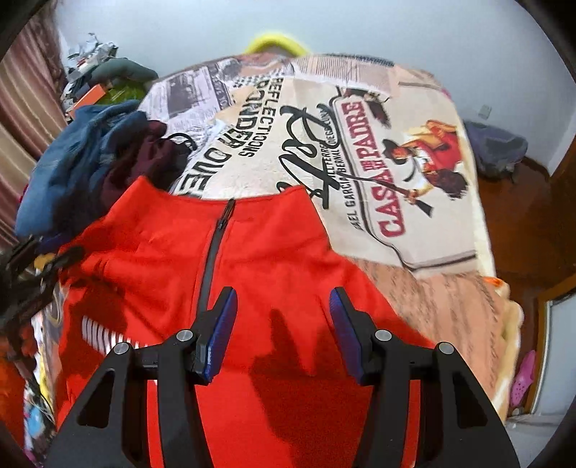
Comparing how far the spot at column 205, row 172 and the spot at column 248, row 50 are from the camera, the nearer is the spot at column 205, row 172.
Of the pair the spot at column 370, row 88 and the spot at column 122, row 270, the one farther out is the spot at column 370, row 88.
The estimated depth of the spot at column 307, row 249 from the camera is 20 cm.
